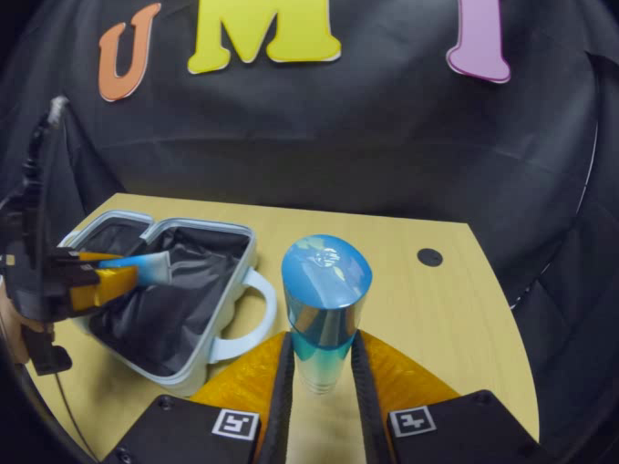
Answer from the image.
> Could you tell me whether the shiny blue cap at (x=326, y=274) would fit into a gap 62mm wide?
Yes.
> closest to cam between the shiny blue cap at (x=326, y=274) and the white handle at (x=225, y=347)?
The shiny blue cap.
